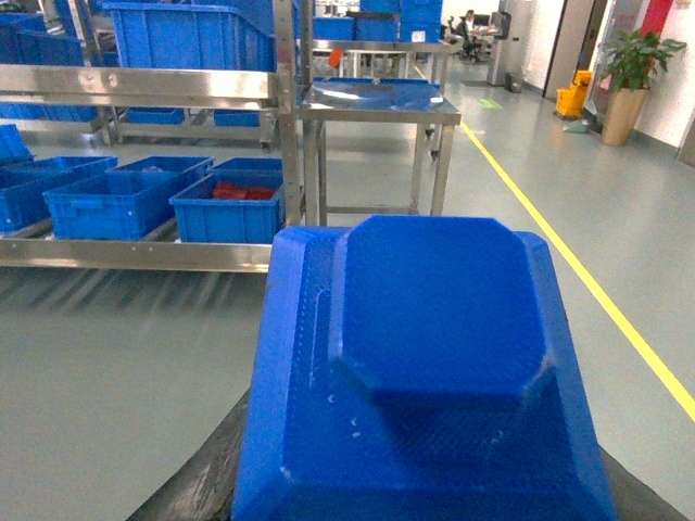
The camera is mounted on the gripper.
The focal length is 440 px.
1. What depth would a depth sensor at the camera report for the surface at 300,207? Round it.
1.6 m
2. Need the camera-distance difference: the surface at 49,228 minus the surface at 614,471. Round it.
1.5 m
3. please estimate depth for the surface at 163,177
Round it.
1.9 m
